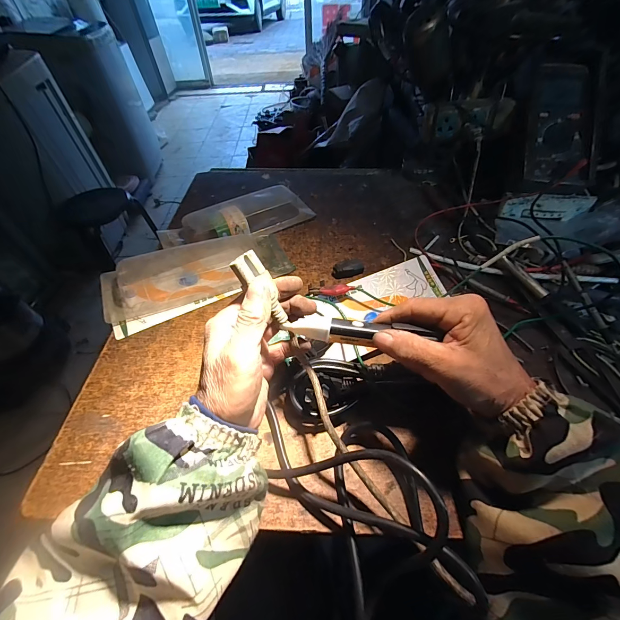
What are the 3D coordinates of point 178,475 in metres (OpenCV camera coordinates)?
(-0.086, 0.107, 0.206)

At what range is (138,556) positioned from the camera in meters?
0.19

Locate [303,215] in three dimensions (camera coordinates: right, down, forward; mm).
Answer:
(-11, -160, 538)

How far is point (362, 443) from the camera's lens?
0.31 meters

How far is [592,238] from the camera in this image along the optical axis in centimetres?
43.5

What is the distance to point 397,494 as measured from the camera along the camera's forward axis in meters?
0.28

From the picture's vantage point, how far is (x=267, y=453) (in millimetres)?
305

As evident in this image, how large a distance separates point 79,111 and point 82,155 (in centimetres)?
26.9

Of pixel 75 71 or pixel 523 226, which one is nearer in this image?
pixel 523 226

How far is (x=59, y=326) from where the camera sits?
136.1 cm

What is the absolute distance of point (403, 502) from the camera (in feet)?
0.92

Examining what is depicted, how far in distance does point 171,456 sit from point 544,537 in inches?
9.97

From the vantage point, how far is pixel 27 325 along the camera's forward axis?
1.21 m

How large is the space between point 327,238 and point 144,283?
27.9 centimetres

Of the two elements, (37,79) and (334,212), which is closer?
(334,212)

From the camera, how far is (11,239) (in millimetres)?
1437

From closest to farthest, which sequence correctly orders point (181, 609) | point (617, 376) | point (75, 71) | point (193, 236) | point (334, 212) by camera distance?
1. point (181, 609)
2. point (617, 376)
3. point (193, 236)
4. point (334, 212)
5. point (75, 71)

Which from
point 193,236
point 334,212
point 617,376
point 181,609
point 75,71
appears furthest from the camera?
point 75,71

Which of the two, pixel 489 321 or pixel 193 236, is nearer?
pixel 489 321

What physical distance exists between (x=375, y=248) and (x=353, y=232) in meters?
0.05

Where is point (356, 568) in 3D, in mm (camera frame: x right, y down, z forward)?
(36, 199, 245)

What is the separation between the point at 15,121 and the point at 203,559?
1.71 meters

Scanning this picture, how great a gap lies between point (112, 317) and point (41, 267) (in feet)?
5.19
